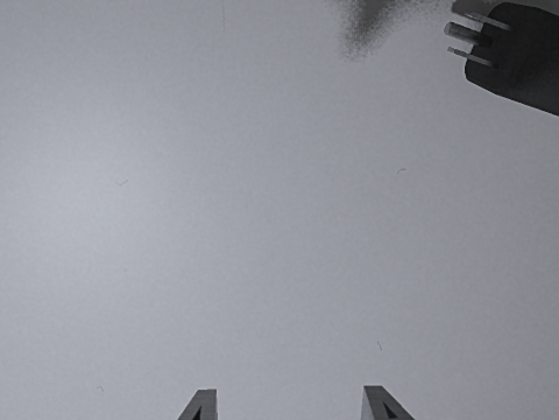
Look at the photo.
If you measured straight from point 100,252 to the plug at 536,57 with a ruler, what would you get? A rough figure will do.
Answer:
roughly 184 mm
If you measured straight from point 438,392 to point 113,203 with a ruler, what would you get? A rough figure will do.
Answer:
roughly 193 mm
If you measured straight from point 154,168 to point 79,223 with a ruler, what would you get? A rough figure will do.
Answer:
roughly 41 mm
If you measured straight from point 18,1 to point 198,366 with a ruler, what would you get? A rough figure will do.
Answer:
roughly 177 mm
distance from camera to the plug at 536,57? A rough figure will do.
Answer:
roughly 188 mm
